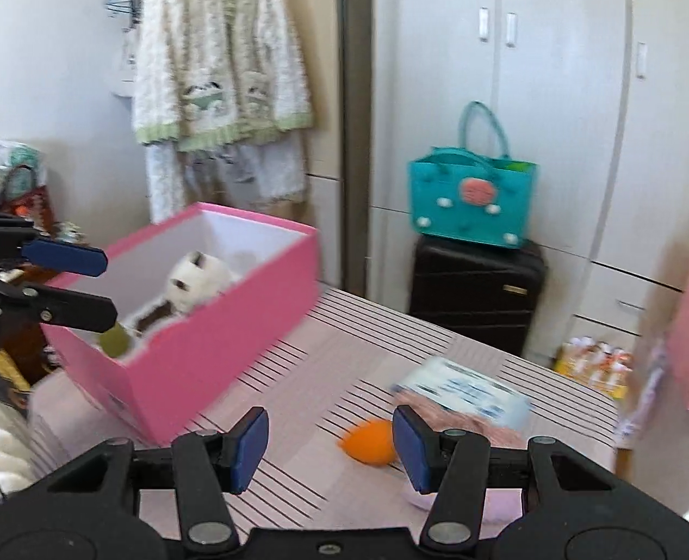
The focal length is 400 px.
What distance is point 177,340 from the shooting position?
1.039ft

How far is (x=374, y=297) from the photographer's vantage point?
1.45 meters

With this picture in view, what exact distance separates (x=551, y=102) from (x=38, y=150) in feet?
5.51

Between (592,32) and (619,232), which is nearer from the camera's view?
(592,32)

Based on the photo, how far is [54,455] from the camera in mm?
305

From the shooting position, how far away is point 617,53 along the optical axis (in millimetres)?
737

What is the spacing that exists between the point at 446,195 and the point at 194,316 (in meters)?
0.78

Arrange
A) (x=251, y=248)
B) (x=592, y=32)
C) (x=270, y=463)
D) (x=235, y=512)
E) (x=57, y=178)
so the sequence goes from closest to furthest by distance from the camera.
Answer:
(x=235, y=512), (x=270, y=463), (x=251, y=248), (x=592, y=32), (x=57, y=178)

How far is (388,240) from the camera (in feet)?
4.33

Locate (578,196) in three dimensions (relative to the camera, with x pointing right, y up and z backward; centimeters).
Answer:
(64.1, 24.6, -97.0)

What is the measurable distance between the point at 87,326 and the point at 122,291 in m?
0.34

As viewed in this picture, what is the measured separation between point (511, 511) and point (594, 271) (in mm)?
1008

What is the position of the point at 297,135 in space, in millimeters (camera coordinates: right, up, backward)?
(-161, 513, -1363)

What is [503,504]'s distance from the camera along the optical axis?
26.1cm

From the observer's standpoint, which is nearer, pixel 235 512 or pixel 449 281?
pixel 235 512

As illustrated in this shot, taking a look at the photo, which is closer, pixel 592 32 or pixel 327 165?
pixel 592 32

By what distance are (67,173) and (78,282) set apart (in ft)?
4.05

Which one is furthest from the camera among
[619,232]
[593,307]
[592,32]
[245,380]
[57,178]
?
[57,178]

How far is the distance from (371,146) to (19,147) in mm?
1216

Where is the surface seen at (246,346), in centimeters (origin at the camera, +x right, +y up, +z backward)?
(-10.3, -6.9, -41.3)

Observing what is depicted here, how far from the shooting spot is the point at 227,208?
1.792 feet

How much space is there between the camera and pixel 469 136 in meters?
1.05

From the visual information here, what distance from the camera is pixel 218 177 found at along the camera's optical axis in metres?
1.68
